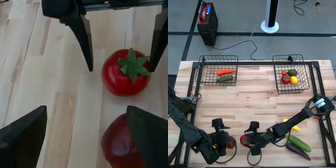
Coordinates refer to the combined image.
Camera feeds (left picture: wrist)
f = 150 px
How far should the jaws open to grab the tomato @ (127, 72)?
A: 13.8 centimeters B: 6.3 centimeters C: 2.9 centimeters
B
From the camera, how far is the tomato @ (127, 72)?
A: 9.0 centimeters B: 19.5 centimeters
B
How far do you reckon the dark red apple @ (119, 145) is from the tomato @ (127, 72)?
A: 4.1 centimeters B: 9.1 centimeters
B
